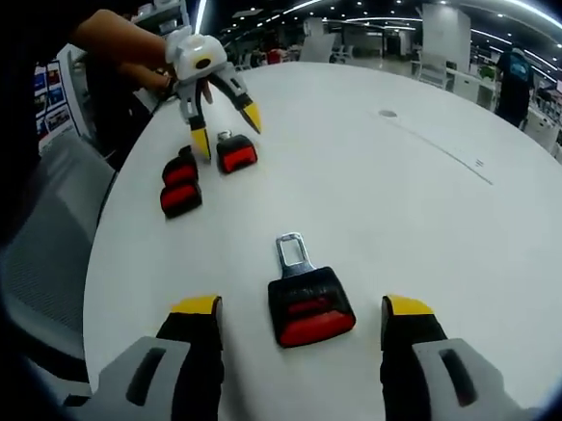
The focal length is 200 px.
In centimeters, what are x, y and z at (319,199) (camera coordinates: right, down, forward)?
(4.1, -1.1, 21.4)

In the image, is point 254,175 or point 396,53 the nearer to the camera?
point 254,175

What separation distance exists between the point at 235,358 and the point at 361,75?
0.991 metres

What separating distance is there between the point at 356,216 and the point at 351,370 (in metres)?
0.139

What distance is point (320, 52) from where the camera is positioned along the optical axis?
51.28 inches

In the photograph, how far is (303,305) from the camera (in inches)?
4.46

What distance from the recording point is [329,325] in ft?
0.344

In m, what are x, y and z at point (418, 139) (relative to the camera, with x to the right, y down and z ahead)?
(0.232, -0.123, 0.275)

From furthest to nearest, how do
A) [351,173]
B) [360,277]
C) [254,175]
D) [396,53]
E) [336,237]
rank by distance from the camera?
1. [396,53]
2. [254,175]
3. [351,173]
4. [336,237]
5. [360,277]

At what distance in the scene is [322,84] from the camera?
0.605 m

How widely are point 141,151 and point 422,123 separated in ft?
2.369

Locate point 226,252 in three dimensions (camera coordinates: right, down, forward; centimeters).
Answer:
(-5.3, 4.0, 18.8)

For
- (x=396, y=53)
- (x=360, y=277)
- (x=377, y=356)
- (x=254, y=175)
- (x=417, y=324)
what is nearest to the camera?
(x=417, y=324)

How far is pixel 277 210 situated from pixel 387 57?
5097mm

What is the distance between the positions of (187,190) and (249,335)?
0.564ft

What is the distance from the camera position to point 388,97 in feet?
1.456

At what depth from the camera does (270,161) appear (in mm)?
284

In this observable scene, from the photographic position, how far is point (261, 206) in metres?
0.223

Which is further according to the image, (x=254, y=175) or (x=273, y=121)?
(x=273, y=121)

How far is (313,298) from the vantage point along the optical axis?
0.115 meters

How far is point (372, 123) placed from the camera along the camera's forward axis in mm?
329

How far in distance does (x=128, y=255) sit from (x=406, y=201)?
0.341m

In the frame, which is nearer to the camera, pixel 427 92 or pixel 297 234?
pixel 297 234
